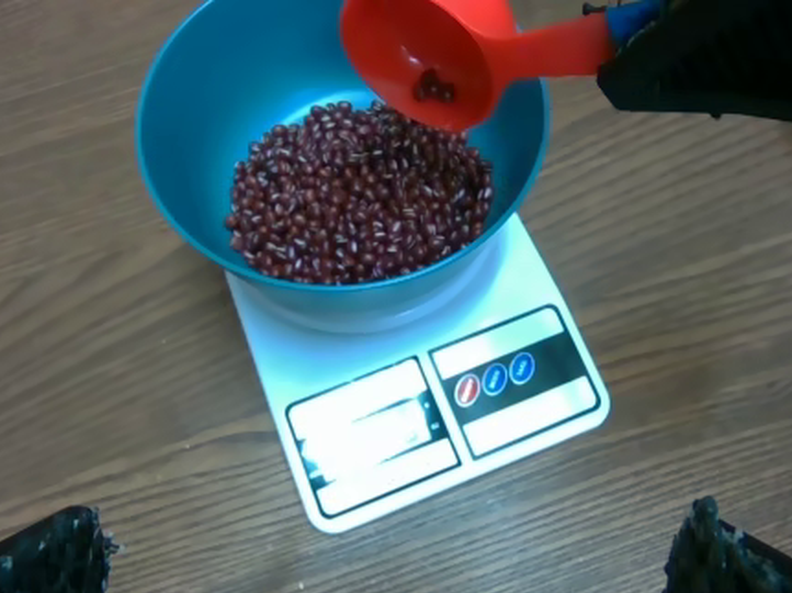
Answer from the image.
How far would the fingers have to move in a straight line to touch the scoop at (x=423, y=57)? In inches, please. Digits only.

7.4

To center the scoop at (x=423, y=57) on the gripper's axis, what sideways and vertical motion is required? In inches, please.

right by 0.4, then up by 2.6

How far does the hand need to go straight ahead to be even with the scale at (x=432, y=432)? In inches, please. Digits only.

6.3

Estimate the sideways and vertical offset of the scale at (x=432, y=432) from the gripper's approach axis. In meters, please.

right by 0.017, then down by 0.093

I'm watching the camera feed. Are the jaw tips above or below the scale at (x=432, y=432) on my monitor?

below

